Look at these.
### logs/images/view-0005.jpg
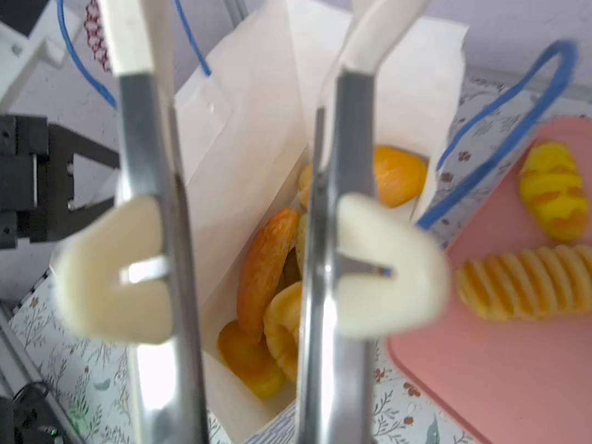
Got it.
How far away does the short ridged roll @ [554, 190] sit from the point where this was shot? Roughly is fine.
It's roughly 43 cm from the lens.
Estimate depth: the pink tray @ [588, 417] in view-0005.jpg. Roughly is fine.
About 37 cm.
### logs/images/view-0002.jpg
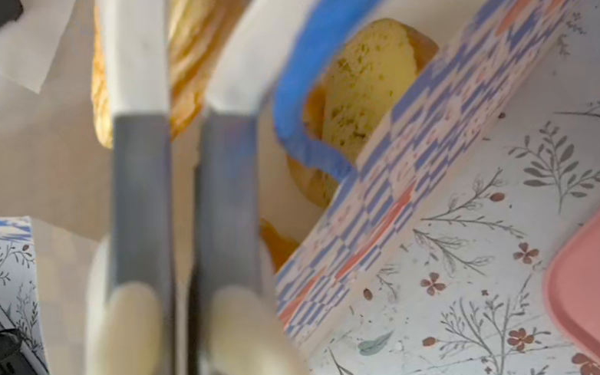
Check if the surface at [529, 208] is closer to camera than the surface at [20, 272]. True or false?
True
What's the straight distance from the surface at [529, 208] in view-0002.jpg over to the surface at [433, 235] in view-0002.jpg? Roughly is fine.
Just about 6 cm.
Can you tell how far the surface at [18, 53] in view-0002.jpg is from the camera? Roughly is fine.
Looks like 18 cm.
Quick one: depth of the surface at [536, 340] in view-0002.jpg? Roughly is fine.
The camera is 33 cm from the surface at [536, 340] in view-0002.jpg.
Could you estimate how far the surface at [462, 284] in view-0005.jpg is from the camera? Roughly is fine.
It's roughly 42 cm from the lens.
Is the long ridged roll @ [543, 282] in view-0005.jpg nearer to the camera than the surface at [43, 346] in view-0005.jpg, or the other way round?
The nearer one is the long ridged roll @ [543, 282] in view-0005.jpg.
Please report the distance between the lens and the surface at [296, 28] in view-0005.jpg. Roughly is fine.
Roughly 32 cm from the viewpoint.
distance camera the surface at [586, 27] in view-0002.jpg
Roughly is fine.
Roughly 39 cm from the viewpoint.
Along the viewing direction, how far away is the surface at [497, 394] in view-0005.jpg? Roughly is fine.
Looks like 39 cm.
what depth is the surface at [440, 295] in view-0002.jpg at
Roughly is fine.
Depth: 36 cm.
